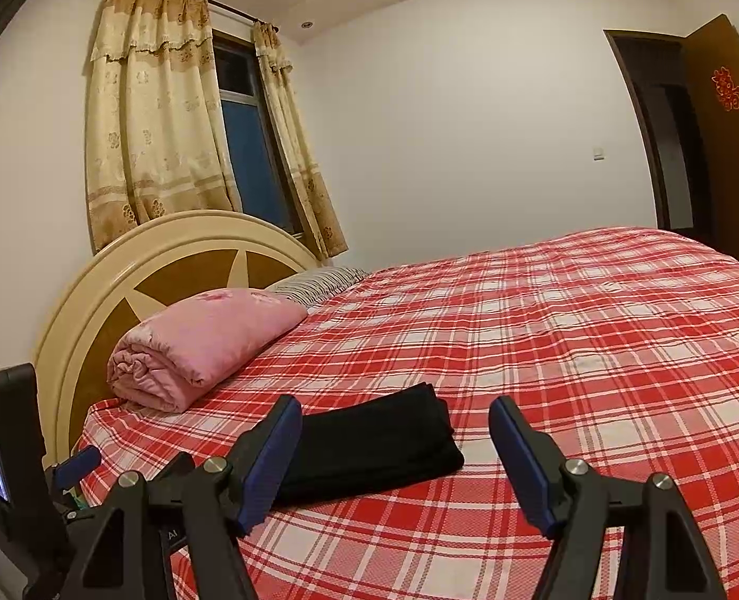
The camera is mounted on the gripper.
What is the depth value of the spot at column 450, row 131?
around 2.068 meters

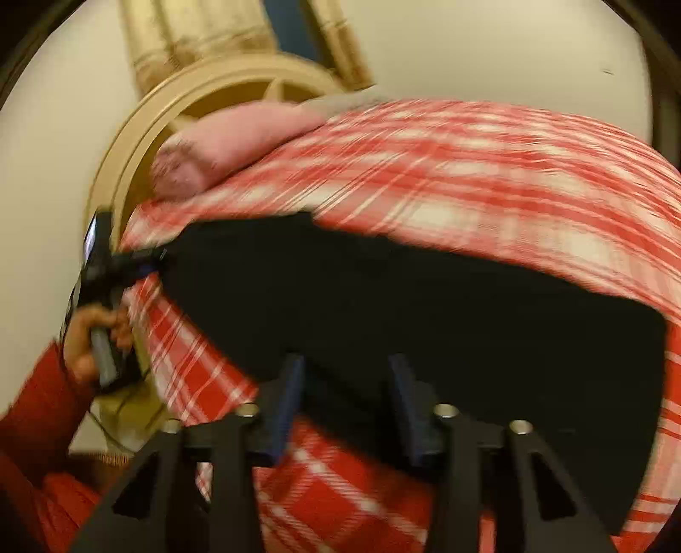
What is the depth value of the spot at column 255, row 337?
around 0.206 meters

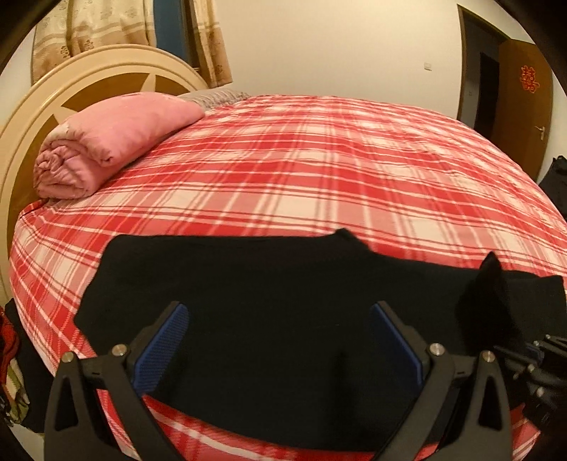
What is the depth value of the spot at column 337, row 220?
around 0.234 meters

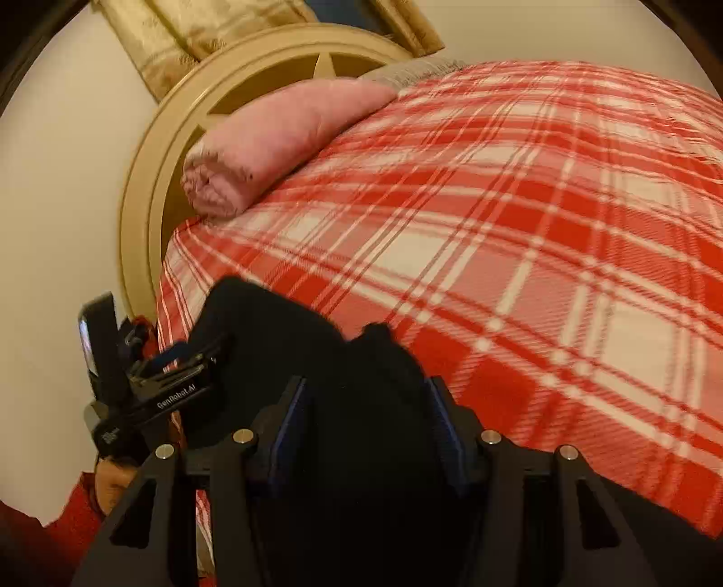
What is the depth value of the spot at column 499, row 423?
around 0.108 meters

